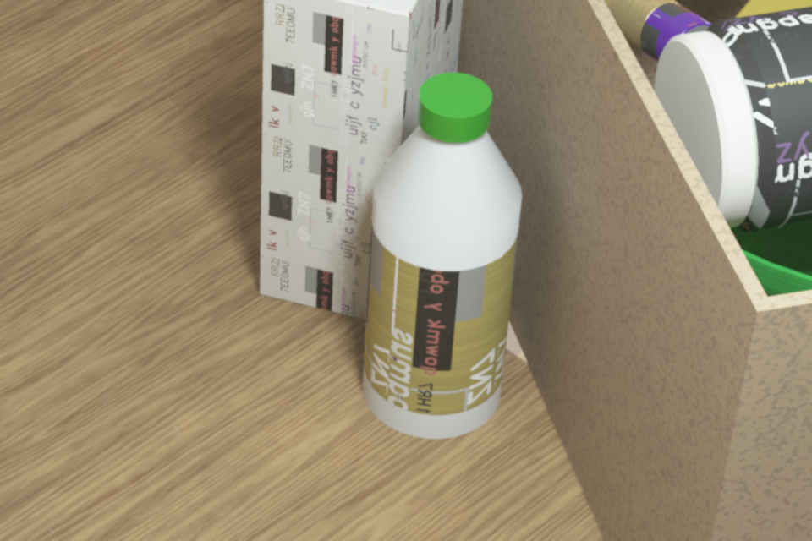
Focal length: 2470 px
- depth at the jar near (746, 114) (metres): 0.96
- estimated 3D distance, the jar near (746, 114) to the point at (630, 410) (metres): 0.13
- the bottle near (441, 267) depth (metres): 1.03
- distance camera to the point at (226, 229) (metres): 1.20
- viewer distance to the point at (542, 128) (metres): 1.06
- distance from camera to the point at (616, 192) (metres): 0.98
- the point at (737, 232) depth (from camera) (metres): 1.10
